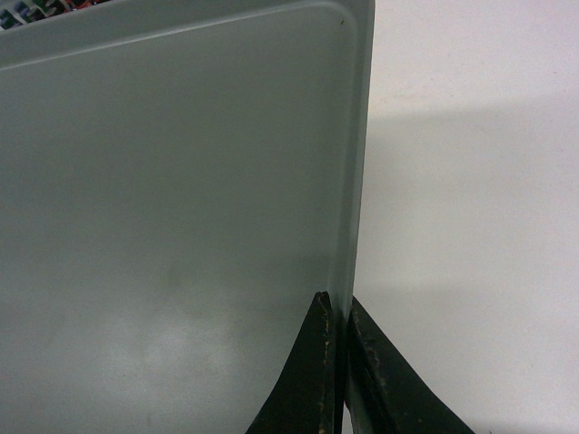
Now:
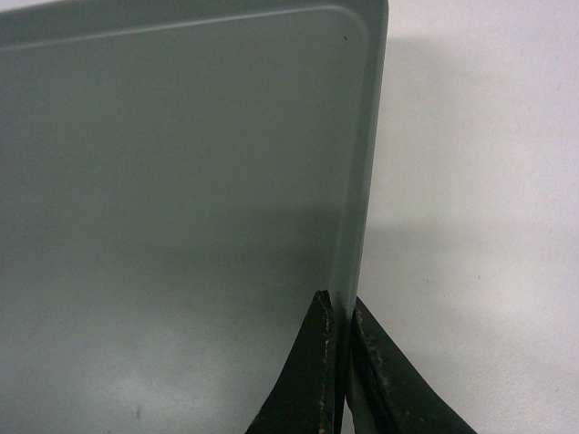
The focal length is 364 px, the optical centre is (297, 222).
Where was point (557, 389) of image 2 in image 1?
[422, 252]
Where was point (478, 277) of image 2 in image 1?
[382, 207]
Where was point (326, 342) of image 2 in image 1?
on the gripper
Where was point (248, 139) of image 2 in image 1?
[249, 152]
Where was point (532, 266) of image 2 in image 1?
[409, 196]
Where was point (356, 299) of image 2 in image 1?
on the gripper
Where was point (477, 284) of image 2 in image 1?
[382, 211]
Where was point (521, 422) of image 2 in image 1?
[406, 270]
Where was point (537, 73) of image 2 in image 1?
[410, 94]
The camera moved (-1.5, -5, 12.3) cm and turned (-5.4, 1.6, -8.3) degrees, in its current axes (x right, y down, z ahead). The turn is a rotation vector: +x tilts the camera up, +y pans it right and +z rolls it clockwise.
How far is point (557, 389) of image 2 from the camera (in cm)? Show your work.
Same point in image 1: (422, 252)
Lens distortion: small
Without the rotation = (422, 252) rotated by (5.4, -1.6, 8.3) degrees = (407, 234)
Parallax in y = 234 − 389 = -155 px
Pixels from centre = 234 − 222 = 12 px
Depth = (focal length × move down − pixels from centre × move ahead) ÷ parallax = (364 × (-5) − 12 × 12.3) ÷ (-155) = (-1820 − 147.6) ÷ (-155) = -1967.6 ÷ (-155) = 12.7 cm
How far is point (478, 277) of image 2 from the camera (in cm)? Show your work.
Same point in image 1: (382, 207)
Lens distortion: small
Without the rotation = (382, 207) rotated by (5.4, -1.6, 8.3) degrees = (376, 184)
Parallax in x = 376 − 478 = -102 px
Pixels from centre = 376 − 297 = 79 px
Depth = (focal length × move right − pixels from centre × move ahead) ÷ parallax = (364 × (-1.5) − 79 × 12.3) ÷ (-102) = (-546 − 971.7) ÷ (-102) = -1517.7 ÷ (-102) = 14.9 cm
